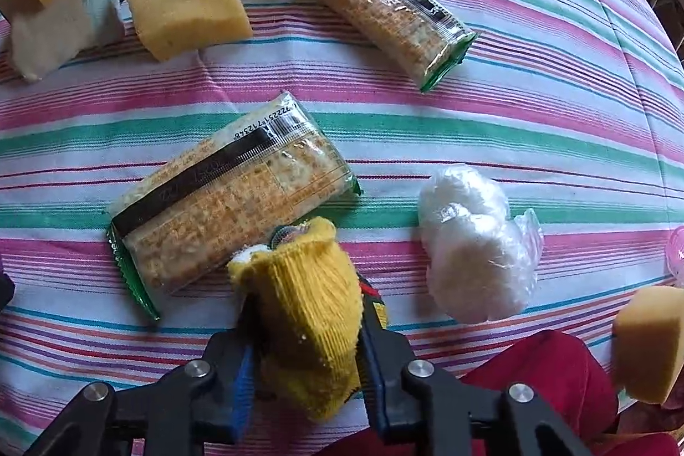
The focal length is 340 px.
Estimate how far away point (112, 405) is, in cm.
6.2
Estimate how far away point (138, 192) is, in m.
0.137
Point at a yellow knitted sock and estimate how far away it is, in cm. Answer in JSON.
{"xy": [307, 287], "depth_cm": 8.9}
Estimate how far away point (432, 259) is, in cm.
13.7
